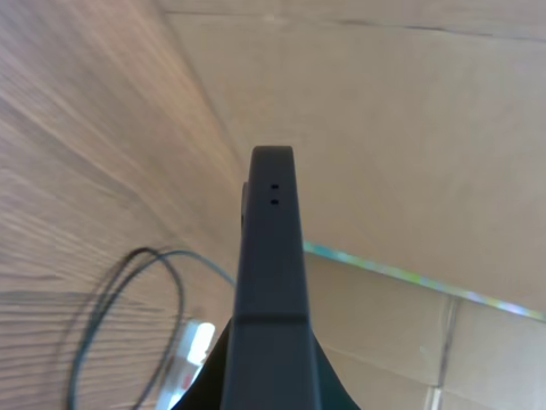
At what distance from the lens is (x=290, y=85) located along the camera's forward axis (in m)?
0.399

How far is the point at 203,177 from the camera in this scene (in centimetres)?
50.6

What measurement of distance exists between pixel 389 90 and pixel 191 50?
0.695 feet

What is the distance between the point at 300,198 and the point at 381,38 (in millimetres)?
396

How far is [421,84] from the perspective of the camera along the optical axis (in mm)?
337

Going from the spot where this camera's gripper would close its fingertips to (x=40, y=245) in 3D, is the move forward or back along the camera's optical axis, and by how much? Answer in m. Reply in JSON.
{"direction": "forward", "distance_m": 0.194}

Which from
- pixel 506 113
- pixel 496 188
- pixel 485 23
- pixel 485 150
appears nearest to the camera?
pixel 485 23

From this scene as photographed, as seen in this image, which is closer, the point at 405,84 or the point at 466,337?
the point at 405,84

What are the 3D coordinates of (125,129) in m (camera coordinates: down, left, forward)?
(-0.071, 0.139, 0.347)

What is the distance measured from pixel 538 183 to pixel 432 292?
532 mm

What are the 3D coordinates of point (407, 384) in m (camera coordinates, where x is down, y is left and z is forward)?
(0.398, -0.299, 0.812)

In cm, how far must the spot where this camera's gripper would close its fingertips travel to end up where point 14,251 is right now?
25.8

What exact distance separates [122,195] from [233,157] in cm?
24.3

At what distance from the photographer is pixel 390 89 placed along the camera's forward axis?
1.163ft

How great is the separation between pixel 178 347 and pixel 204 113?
345 mm

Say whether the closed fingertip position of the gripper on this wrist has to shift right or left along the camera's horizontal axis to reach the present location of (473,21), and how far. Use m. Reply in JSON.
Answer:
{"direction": "right", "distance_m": 0.146}

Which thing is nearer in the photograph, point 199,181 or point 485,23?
point 485,23

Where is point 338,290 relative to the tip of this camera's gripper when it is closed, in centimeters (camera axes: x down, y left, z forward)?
(18.1, -16.4, 83.1)

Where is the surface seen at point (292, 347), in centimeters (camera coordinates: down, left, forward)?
(2.6, -0.4, 6.7)

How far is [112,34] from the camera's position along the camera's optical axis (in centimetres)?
30.7

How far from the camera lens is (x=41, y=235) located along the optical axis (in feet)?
0.945

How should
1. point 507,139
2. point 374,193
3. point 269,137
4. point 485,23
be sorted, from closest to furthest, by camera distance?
point 485,23
point 507,139
point 269,137
point 374,193

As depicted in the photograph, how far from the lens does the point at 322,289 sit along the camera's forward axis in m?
0.936

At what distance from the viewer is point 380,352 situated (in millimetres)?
850

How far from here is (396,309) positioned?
879 mm

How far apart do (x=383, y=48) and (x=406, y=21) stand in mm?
33

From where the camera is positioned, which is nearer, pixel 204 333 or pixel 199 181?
pixel 199 181
